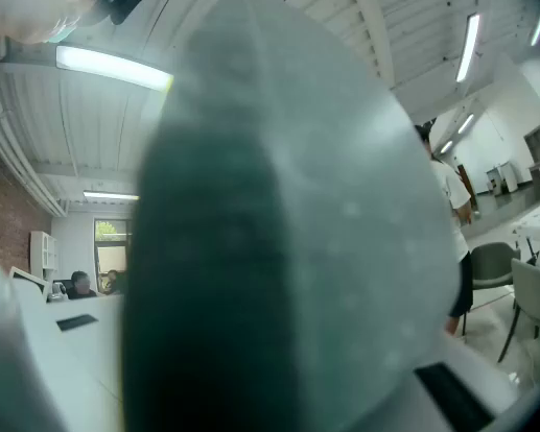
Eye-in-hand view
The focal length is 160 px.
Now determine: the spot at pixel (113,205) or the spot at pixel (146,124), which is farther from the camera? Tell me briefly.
Probably the spot at pixel (113,205).

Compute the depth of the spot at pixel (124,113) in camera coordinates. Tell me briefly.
About 1.13 metres.

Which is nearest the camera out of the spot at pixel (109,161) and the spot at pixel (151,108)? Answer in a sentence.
That would be the spot at pixel (151,108).

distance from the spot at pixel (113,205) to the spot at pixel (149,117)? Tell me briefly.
Approximately 3.28 metres.

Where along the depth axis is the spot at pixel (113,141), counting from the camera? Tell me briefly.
Estimated at 1.40 metres.

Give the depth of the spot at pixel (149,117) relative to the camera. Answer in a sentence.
I'd say 1.34 metres.

